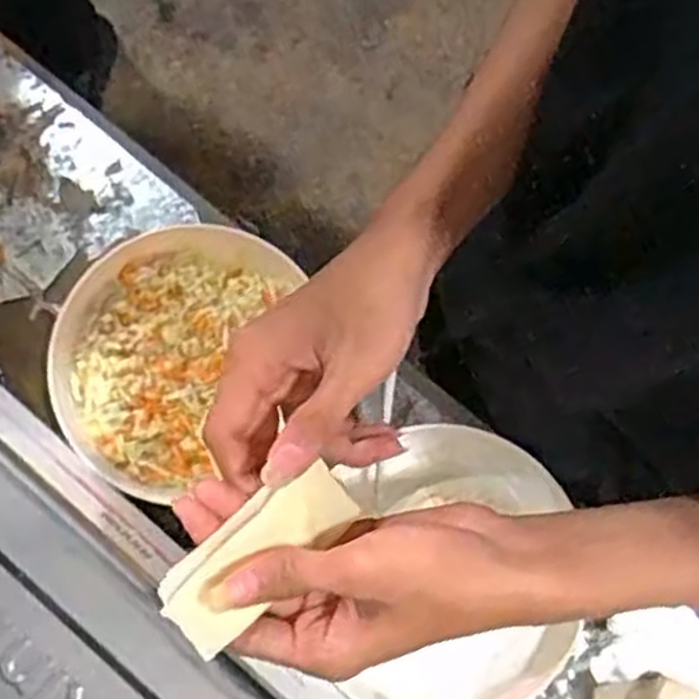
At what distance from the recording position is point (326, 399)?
14.50 inches

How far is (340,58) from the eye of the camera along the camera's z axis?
148.4cm

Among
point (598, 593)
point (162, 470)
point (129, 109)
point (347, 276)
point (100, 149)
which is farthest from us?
point (129, 109)

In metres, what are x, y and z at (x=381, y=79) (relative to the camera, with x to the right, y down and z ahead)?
(0.057, -0.463, 1.480)

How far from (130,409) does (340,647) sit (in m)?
0.299

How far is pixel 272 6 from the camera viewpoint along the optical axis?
4.871ft

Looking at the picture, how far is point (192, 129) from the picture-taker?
1440 mm

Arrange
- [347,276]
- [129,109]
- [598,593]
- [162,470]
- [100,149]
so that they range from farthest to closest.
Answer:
[129,109] → [100,149] → [162,470] → [347,276] → [598,593]

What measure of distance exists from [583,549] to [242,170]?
3.881 feet

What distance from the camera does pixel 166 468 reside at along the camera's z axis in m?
0.588

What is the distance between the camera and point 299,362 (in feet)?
1.258

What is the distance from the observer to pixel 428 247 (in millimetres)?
396

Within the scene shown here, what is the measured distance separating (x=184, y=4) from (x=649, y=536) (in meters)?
1.374

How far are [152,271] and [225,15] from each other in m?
1.013

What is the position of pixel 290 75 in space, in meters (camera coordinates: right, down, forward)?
(-0.099, -0.466, 1.473)

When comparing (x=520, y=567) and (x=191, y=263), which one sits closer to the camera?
(x=520, y=567)

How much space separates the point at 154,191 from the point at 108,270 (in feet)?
0.267

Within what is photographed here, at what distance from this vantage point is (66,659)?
472mm

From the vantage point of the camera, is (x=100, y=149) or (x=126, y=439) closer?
(x=126, y=439)

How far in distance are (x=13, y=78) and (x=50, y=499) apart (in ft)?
1.111

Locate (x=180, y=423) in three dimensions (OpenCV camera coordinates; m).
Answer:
(-0.116, 0.051, 0.593)

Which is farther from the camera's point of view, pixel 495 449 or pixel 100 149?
pixel 100 149

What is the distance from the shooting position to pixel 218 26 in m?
1.481
